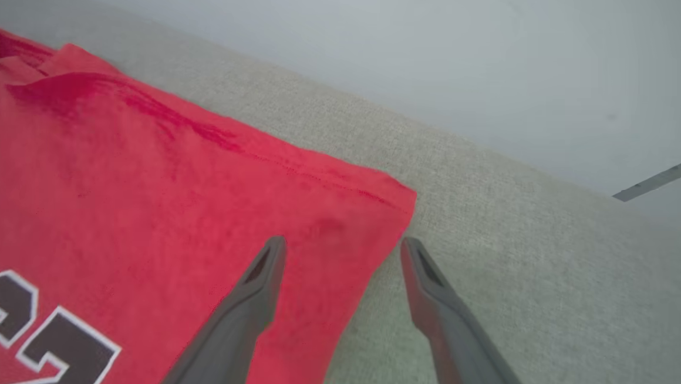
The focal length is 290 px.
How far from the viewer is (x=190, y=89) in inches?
9.21

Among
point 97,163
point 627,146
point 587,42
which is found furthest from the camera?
point 627,146

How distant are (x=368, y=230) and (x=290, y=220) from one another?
5.2 centimetres

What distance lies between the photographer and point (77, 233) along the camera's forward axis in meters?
0.173

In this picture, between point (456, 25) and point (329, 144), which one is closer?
point (329, 144)

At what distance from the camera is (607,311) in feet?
0.608

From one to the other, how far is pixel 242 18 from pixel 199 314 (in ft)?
1.178

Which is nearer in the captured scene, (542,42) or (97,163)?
(97,163)

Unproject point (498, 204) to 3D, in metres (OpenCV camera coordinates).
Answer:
(0.116, 0.010, 0.213)

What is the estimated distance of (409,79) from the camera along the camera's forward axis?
1.146 ft

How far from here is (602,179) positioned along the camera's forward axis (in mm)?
359

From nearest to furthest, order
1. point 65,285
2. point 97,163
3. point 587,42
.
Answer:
1. point 65,285
2. point 97,163
3. point 587,42

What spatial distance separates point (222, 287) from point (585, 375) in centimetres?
21.9

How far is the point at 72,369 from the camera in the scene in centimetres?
14.3

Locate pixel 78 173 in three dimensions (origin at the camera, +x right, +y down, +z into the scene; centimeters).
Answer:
(-17.6, -1.3, 19.1)

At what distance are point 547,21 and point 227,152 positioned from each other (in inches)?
11.29

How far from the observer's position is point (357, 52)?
34.4 centimetres

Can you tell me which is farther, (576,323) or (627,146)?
(627,146)

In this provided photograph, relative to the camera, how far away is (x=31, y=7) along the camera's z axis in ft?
0.893

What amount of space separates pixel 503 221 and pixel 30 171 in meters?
0.328

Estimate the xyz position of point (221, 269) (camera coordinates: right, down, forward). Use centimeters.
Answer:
(-6.8, 4.5, 16.7)

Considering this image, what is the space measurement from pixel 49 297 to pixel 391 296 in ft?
0.642

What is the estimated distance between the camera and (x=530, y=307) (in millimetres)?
181
